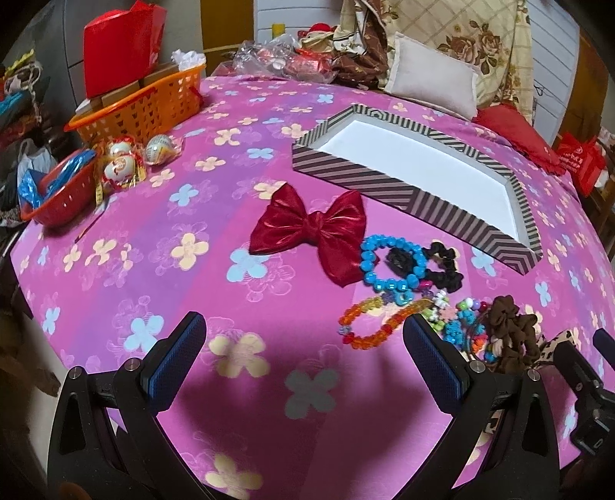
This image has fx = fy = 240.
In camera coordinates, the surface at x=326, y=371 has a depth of 14.5cm.
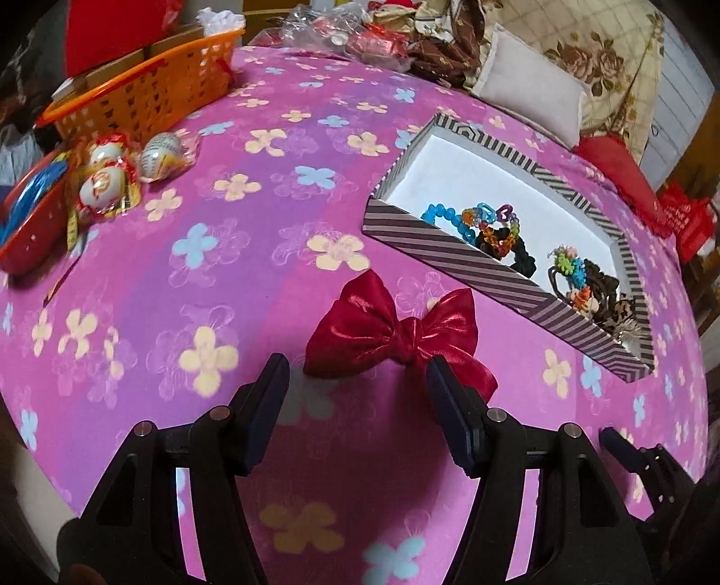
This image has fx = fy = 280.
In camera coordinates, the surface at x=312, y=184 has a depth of 23.0cm.
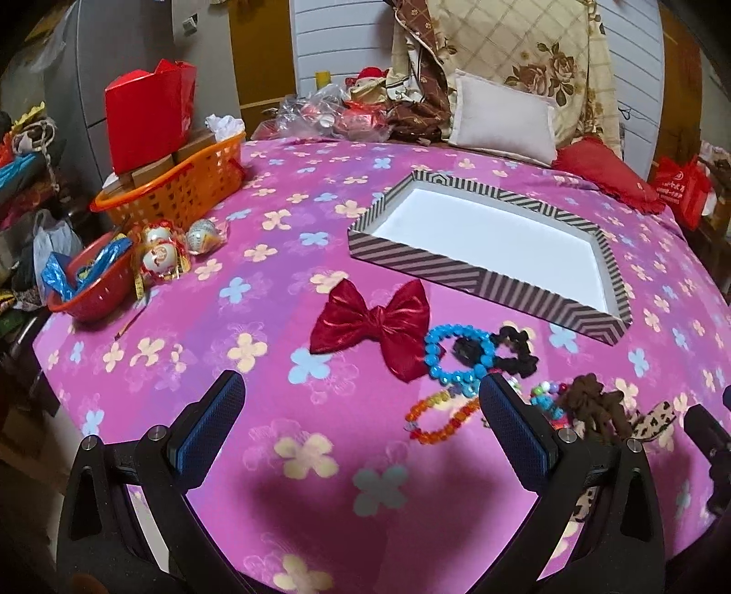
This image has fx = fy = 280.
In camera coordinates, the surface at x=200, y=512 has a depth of 13.2cm.
